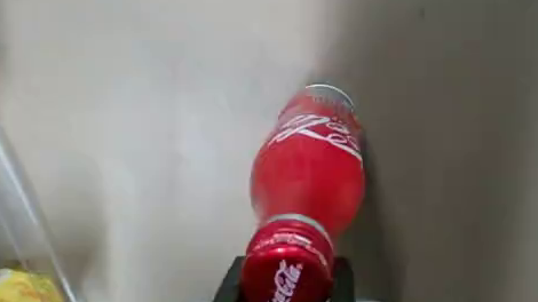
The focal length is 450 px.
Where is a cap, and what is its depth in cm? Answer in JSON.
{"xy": [287, 263], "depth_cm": 13.3}
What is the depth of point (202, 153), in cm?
34.7
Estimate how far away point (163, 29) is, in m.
0.324
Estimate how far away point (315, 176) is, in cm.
17.6
